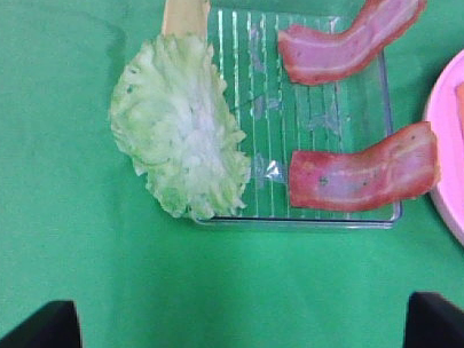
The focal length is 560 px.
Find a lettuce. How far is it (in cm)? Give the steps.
Location: (179, 127)
Edges: (144, 44), (209, 217)
Span in the image = sqrt((209 - 144)^2 + (217 - 44)^2) = 185 px
Real span ≈ 10.6 cm
Depth = focal length * real span / span in the image = 560 * 10.6 / 185 = 32.1 cm
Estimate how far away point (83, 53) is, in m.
0.399
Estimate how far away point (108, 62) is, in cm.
40.0
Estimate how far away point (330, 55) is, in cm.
42.7
